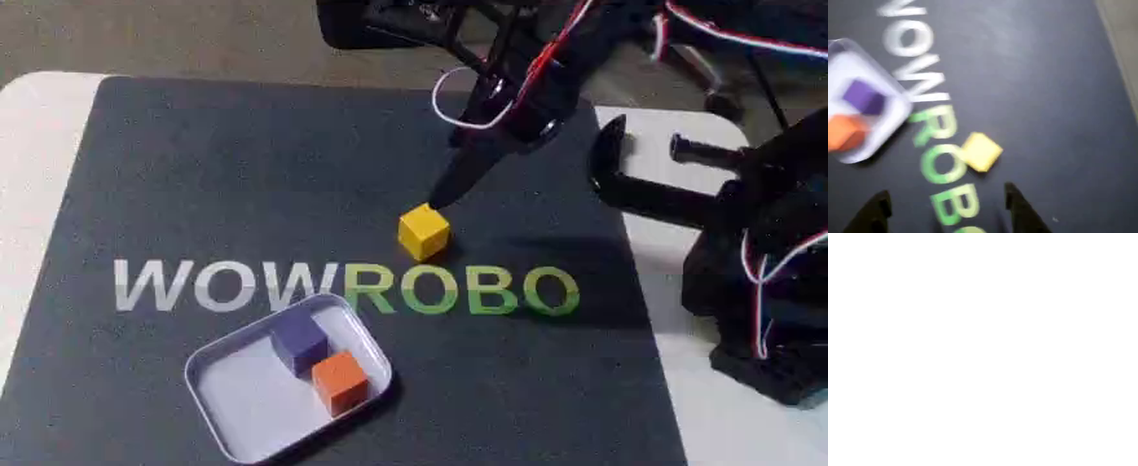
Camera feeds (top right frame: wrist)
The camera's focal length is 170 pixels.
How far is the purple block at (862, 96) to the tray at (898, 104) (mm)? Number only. 32
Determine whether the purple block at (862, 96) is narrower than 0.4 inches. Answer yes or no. No.
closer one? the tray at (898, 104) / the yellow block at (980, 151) yellow block
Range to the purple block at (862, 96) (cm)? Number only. 16.1
